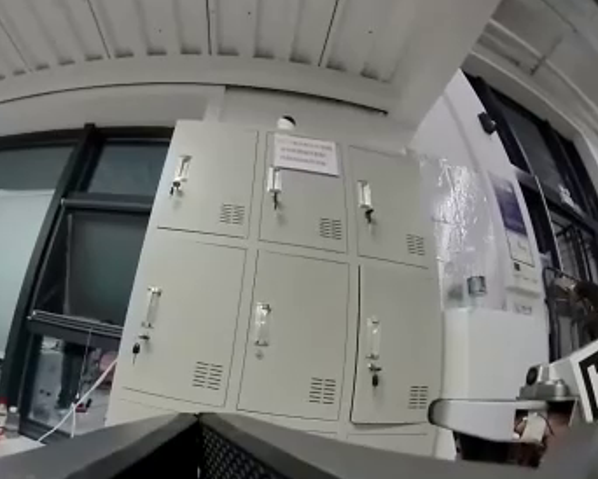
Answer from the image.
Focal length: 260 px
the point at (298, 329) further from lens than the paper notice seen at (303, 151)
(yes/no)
No.

